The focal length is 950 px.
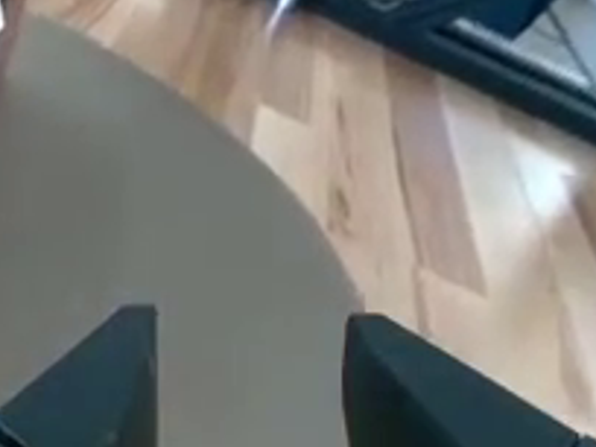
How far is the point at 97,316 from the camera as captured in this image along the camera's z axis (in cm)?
30.8

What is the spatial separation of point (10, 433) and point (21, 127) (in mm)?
321

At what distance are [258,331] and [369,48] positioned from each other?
1.335 ft

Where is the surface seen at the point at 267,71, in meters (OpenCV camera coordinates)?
(-0.021, -0.092, 0.574)

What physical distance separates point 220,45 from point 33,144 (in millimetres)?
225

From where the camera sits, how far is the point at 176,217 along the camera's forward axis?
14.81 inches

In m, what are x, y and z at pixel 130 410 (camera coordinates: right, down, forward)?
(-0.014, 0.015, 0.077)

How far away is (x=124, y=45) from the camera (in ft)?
1.665

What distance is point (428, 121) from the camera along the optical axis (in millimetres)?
632

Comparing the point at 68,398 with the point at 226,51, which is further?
the point at 226,51

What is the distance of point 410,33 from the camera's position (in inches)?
28.38

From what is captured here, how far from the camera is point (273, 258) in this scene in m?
0.383

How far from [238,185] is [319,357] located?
10.4 cm

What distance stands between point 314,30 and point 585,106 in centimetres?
22.9

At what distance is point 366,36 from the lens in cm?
72.1

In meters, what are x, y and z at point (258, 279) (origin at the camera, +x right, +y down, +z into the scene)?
(-0.017, 0.021, 0.368)

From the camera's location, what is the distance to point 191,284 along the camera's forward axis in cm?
34.5

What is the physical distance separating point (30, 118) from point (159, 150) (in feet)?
0.191

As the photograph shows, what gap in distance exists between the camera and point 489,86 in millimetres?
741
